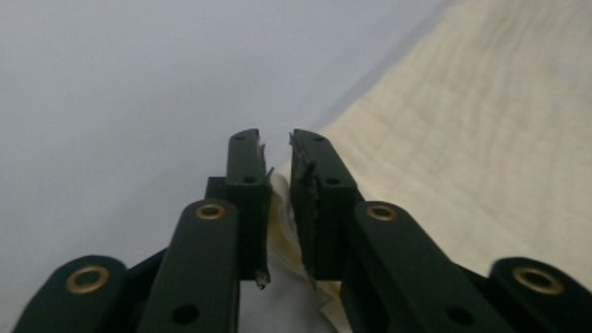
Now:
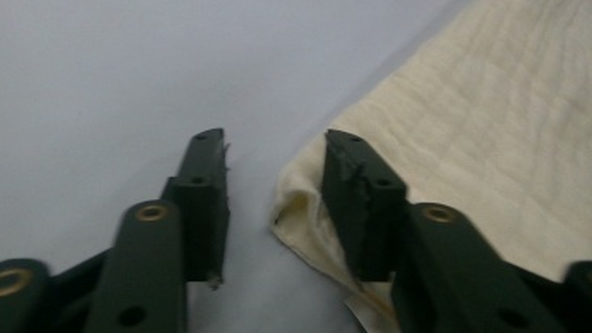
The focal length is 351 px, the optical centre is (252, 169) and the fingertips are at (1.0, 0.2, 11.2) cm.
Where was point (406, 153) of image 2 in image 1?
[373, 168]
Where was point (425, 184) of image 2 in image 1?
[390, 195]
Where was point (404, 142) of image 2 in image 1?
[372, 158]
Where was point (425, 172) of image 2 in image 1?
[390, 185]
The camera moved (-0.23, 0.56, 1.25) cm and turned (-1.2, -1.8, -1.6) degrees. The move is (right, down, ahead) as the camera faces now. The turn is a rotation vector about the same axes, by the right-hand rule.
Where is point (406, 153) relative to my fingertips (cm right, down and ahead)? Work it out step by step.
Match in image 1: (373, 168)
Lens distortion: small
Without the rotation = (373, 168) rotated by (1.2, 1.8, 1.6) degrees = (386, 164)
Disparity in x = 386 - 406 = -20 px
Pixels from centre = 386 - 252 = 134 px
Depth = (focal length * move right - pixels from centre * move ahead) / disparity = (351 * (-0.23) - 134 * 1.25) / (-20) = (-80.73 - 167.5) / (-20) = -248.23 / (-20) = 12.4 cm
Right of the camera = (x - centre x) * depth / focal length = (406 - 252) * 12.4 / 351 = 5.4 cm
Down from the camera = (y - centre y) * depth / focal length = (153 - 169) * 12.4 / 351 = -0.6 cm
From the fingertips = (right, down, depth) - fingertips = (5.4, -0.6, 12.4) - (1.0, 0.2, 11.2) = (4.4, -0.8, 1.2) cm
Between the fingers? maybe
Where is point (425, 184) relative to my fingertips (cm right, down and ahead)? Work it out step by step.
Match in image 1: (390, 195)
Lens distortion: small
Without the rotation = (390, 195) rotated by (1.2, 1.8, 1.6) degrees = (402, 192)
Disparity in x = 402 - 425 = -23 px
Pixels from centre = 402 - 252 = 150 px
Depth = (focal length * move right - pixels from centre * move ahead) / disparity = (351 * (-0.23) - 150 * 1.25) / (-23) = (-80.73 - 187.5) / (-23) = -268.23 / (-23) = 11.7 cm
Right of the camera = (x - centre x) * depth / focal length = (425 - 252) * 11.7 / 351 = 5.8 cm
Down from the camera = (y - centre y) * depth / focal length = (184 - 169) * 11.7 / 351 = 0.5 cm
From the fingertips = (right, down, depth) - fingertips = (5.8, 0.5, 11.7) - (1.0, 0.2, 11.2) = (4.8, 0.3, 0.5) cm
Between the fingers? maybe
